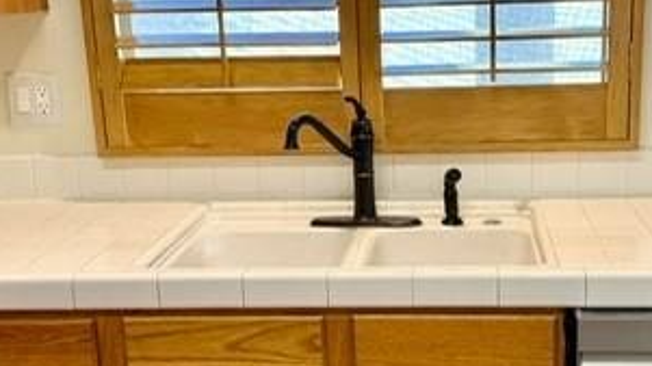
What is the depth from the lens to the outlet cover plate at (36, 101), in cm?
225.8
